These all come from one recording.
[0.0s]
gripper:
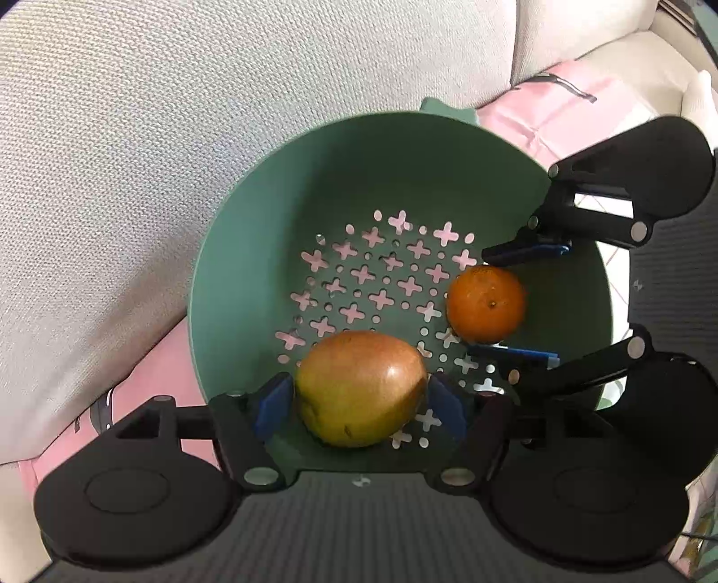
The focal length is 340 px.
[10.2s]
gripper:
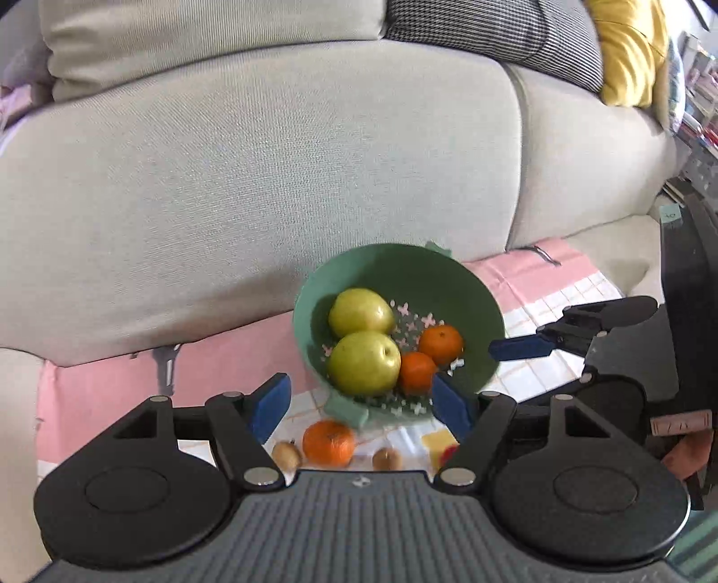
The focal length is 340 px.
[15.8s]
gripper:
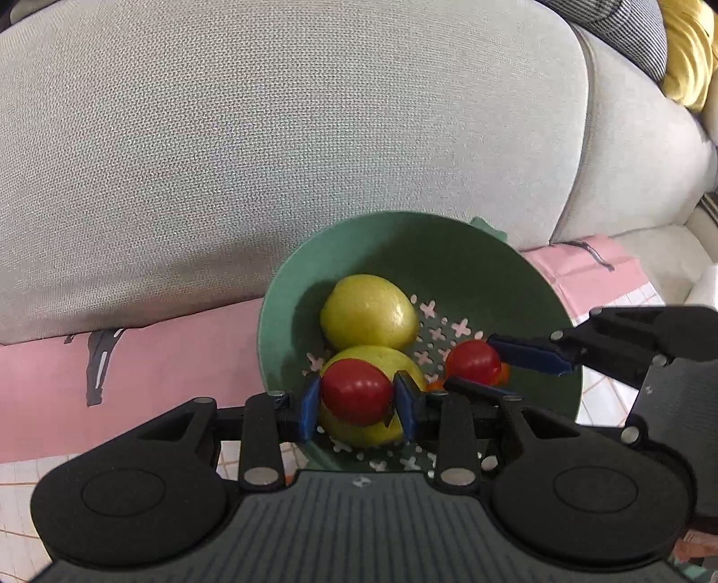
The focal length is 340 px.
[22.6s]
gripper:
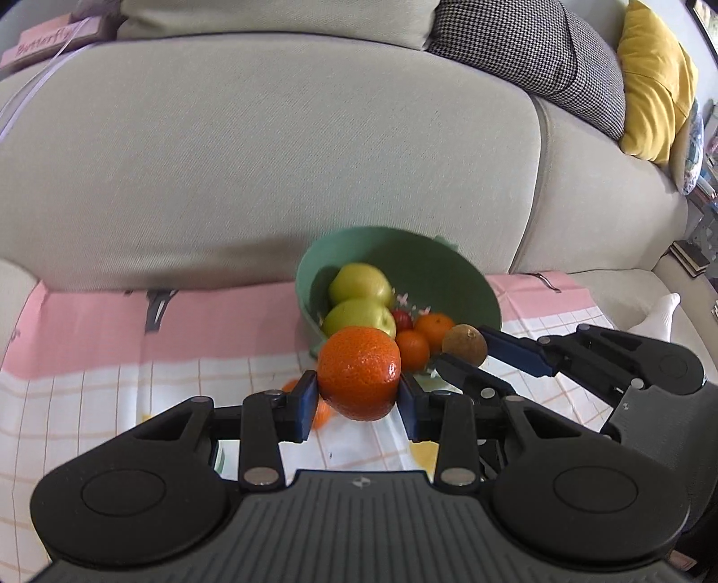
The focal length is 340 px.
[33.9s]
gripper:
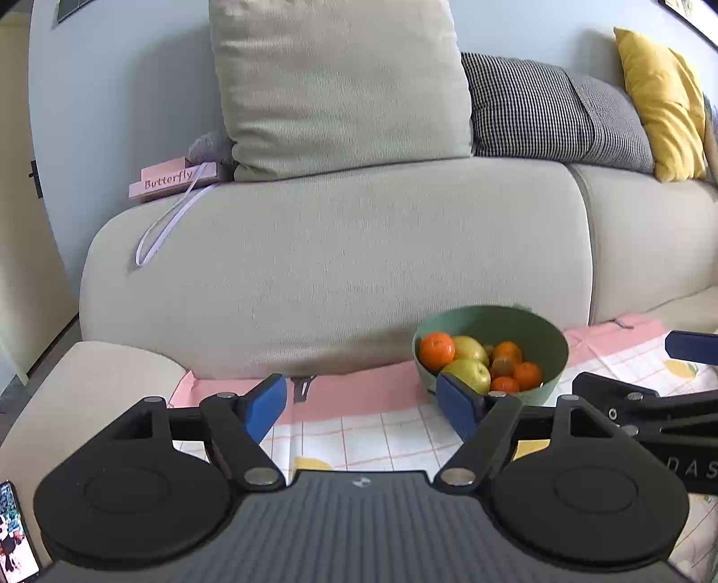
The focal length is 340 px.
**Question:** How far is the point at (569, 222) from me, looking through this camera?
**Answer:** It's 496 millimetres away.

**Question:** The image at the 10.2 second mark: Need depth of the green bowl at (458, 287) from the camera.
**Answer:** The green bowl at (458, 287) sits about 351 millimetres away.

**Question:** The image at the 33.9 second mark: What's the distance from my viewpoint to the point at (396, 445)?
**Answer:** The depth is 348 millimetres.

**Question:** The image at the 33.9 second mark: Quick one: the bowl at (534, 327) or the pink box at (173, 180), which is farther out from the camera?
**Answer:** The pink box is further.

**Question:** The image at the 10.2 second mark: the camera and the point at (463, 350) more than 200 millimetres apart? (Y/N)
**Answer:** Y

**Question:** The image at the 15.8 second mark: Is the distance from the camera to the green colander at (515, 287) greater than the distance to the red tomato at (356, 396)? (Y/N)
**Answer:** Y

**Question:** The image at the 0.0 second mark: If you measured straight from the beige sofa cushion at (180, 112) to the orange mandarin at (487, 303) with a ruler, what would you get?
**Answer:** Estimated: 194 millimetres.

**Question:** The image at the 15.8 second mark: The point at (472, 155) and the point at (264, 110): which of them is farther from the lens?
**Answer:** It would be the point at (472, 155).

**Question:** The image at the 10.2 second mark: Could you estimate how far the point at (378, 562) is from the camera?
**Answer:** It's roughly 40 millimetres from the lens.

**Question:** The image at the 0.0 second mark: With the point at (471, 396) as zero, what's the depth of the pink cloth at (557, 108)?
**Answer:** 144 millimetres, approximately.

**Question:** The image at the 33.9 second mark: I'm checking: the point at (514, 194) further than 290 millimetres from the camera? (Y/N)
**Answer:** Y

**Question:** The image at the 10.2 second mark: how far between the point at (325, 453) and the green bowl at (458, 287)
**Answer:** It's about 217 millimetres.

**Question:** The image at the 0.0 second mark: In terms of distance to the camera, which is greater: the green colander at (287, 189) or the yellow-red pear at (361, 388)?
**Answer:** the green colander

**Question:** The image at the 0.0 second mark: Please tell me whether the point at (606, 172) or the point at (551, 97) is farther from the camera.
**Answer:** The farther one is the point at (551, 97).

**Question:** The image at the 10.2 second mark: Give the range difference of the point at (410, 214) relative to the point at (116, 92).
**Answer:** 180 millimetres more distance.

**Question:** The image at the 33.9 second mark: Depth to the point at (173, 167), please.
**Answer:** Somewhere near 523 millimetres.

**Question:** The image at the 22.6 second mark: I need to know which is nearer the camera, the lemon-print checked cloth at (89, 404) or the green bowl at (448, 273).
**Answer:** The lemon-print checked cloth is closer to the camera.

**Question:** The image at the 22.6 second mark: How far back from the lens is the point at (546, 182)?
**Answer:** 462 millimetres or so.

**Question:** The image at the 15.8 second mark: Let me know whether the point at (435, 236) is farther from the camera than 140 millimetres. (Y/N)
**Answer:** Y

